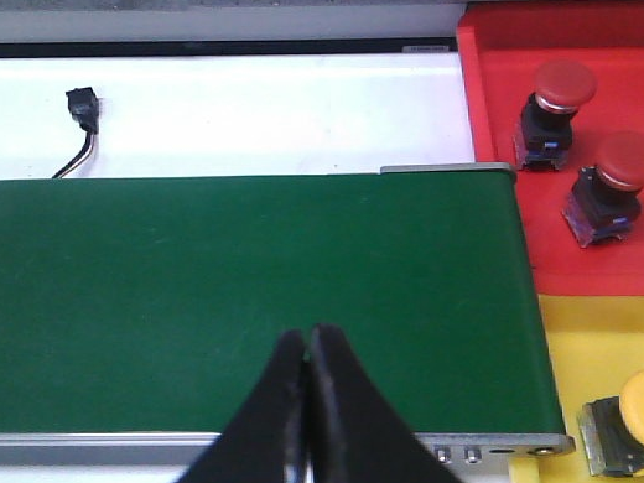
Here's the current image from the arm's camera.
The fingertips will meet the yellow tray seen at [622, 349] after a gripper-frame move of 18.3 cm to the right, 13.5 cm down and 21.6 cm forward.
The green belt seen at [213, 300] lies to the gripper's left.
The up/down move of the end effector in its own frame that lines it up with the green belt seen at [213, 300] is 8.7 cm down.
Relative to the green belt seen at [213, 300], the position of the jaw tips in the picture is lower.
